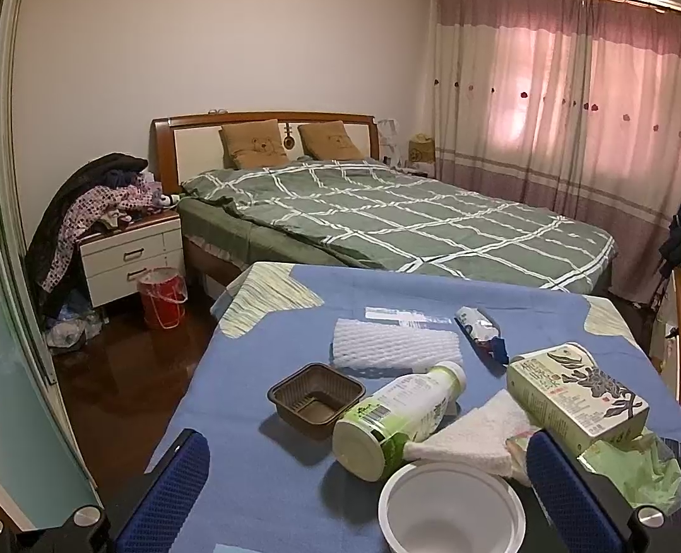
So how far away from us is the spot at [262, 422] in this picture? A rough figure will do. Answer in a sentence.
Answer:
Along the camera's viewing axis, the spot at [262, 422] is 13 inches out.
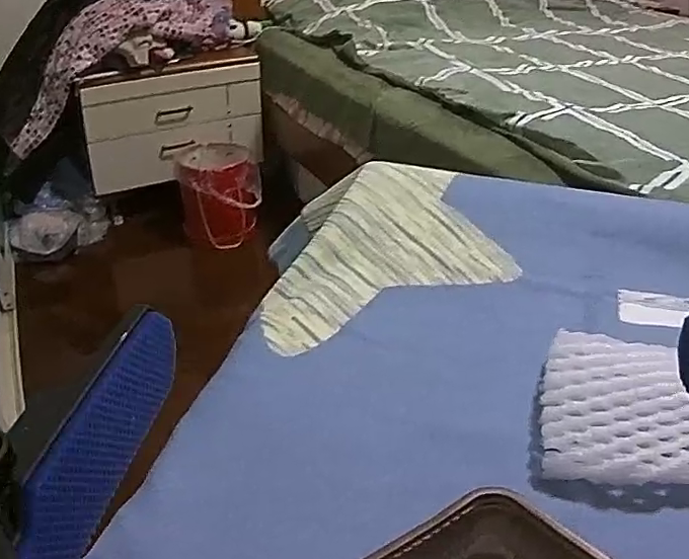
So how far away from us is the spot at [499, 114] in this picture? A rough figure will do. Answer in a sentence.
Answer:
Along the camera's viewing axis, the spot at [499, 114] is 45 inches out.
